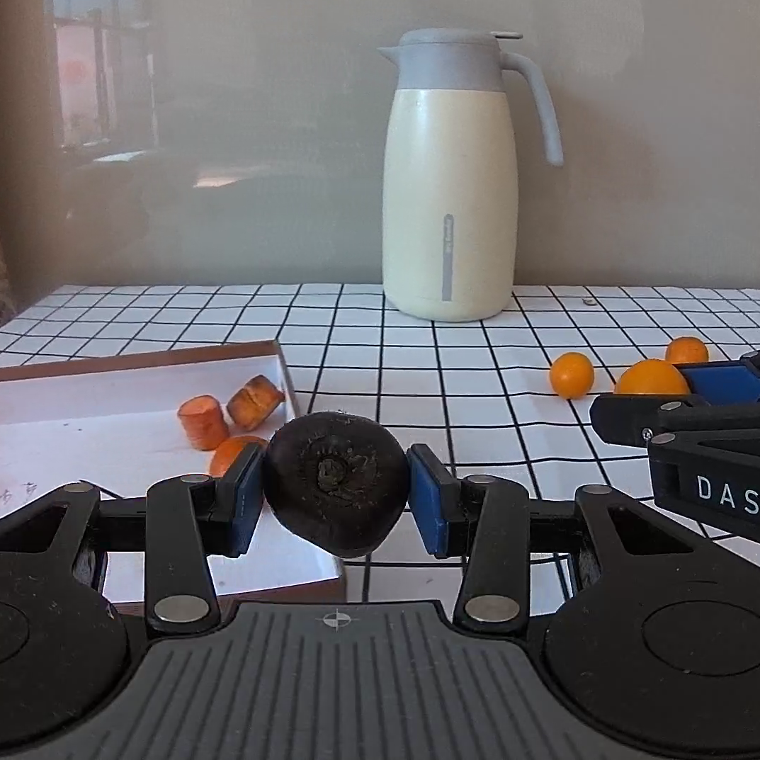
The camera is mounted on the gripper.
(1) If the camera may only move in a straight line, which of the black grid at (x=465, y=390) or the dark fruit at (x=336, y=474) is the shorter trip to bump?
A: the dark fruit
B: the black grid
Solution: A
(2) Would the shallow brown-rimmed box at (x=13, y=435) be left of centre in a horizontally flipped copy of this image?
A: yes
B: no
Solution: B
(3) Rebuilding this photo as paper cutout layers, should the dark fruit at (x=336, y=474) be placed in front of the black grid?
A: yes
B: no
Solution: A
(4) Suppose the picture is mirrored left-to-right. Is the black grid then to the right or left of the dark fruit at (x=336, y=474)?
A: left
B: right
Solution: A
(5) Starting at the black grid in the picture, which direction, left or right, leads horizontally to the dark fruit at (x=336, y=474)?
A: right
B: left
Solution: B
